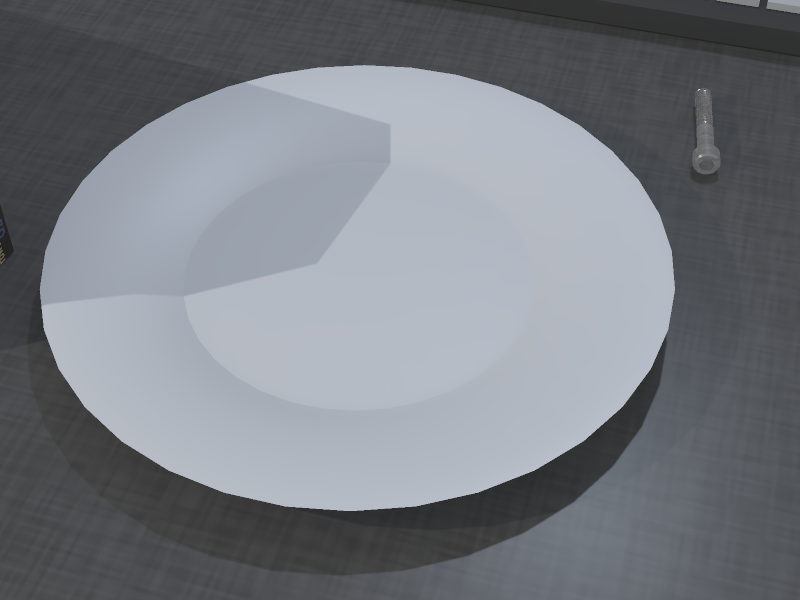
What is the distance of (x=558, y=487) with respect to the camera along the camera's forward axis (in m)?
0.358

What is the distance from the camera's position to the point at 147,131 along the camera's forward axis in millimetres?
444

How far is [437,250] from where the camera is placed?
41.8cm

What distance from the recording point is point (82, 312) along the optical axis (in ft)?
1.269

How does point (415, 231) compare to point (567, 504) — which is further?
point (415, 231)

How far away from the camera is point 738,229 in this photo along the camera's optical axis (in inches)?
16.96

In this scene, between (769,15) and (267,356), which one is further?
(769,15)

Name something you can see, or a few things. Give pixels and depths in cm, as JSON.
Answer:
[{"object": "plate", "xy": [357, 288], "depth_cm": 40.6}]

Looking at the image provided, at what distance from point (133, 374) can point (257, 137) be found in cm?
11.2

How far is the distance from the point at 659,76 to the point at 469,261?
0.129 meters

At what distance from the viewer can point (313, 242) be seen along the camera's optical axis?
42.1 centimetres

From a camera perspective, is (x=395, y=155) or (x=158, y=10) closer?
(x=395, y=155)

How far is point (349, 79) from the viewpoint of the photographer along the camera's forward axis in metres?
0.466

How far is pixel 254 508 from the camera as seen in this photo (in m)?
0.353

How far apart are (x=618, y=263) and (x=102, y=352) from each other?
0.158 m

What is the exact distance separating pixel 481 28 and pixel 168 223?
0.163 m

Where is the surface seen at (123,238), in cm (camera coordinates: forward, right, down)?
(41.2, -8.8, -1.9)

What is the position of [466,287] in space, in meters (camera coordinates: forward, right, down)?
(0.406, 0.021, -0.004)
